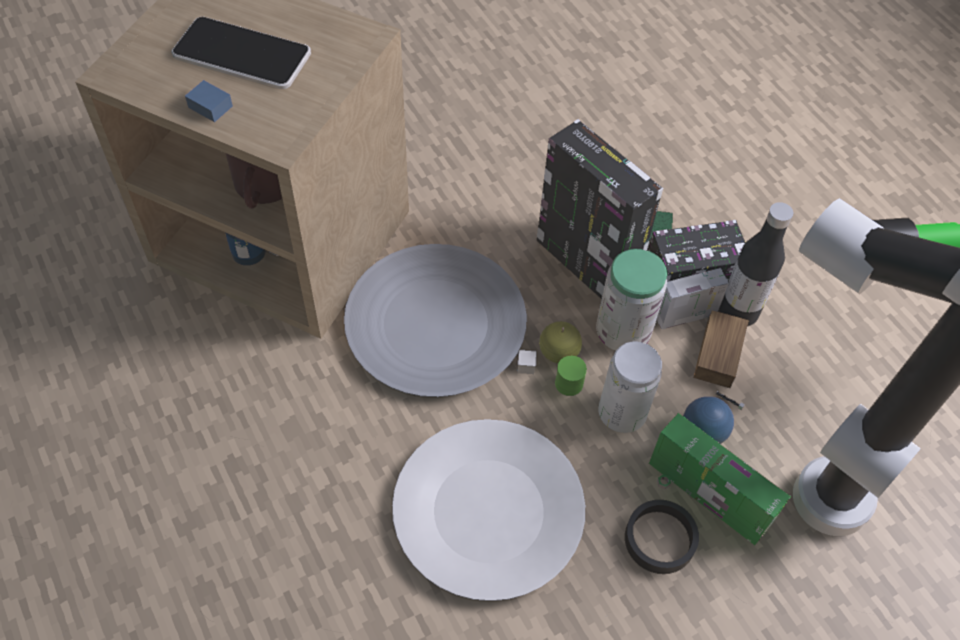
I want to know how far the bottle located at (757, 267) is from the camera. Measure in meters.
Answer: The bottle located at (757, 267) lies at roughly 1.40 metres from the camera.
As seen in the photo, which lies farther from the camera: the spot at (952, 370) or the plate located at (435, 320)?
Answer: Of the spot at (952, 370) and the plate located at (435, 320), the camera is farther from the plate located at (435, 320).
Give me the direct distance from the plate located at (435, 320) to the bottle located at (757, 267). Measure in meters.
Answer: The Euclidean distance from the plate located at (435, 320) to the bottle located at (757, 267) measures 0.46 metres.
